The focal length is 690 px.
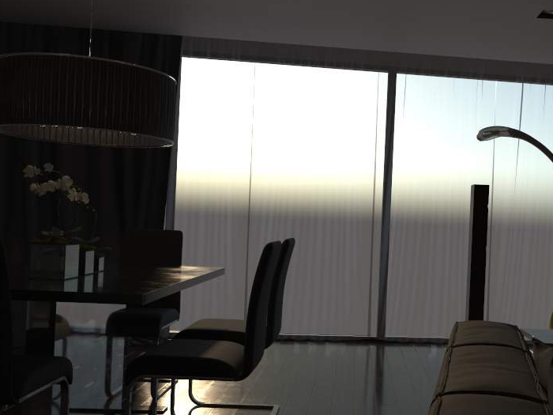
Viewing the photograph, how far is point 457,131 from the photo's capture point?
6221 mm

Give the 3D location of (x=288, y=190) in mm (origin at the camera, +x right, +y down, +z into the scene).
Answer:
(113, -147, 6247)

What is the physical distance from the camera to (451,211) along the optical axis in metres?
6.21

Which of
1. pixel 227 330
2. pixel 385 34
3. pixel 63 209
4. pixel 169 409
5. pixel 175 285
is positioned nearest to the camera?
pixel 175 285

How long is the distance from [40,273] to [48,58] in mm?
909

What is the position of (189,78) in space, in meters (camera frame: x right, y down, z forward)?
(-0.73, -1.11, 6.25)

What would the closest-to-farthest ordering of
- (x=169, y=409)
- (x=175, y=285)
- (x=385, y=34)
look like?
(x=175, y=285)
(x=169, y=409)
(x=385, y=34)

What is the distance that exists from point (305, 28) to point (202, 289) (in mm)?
2422

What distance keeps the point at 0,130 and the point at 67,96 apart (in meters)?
0.56

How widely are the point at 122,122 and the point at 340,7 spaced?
6.80ft

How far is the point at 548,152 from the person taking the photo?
4852mm

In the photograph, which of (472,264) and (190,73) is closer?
(472,264)

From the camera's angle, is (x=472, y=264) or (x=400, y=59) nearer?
(x=472, y=264)

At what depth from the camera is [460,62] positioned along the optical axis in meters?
6.22

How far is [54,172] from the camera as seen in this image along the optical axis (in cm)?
606

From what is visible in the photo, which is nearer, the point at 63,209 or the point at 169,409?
the point at 169,409

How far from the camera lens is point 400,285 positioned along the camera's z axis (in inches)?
244

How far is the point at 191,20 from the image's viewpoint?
17.4ft

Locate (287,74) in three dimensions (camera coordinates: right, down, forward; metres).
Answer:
(0.10, -1.17, 6.24)

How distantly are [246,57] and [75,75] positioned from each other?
3227mm

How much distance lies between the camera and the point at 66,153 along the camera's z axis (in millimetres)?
6031

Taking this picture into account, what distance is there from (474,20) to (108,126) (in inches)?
107

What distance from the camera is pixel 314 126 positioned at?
20.3ft
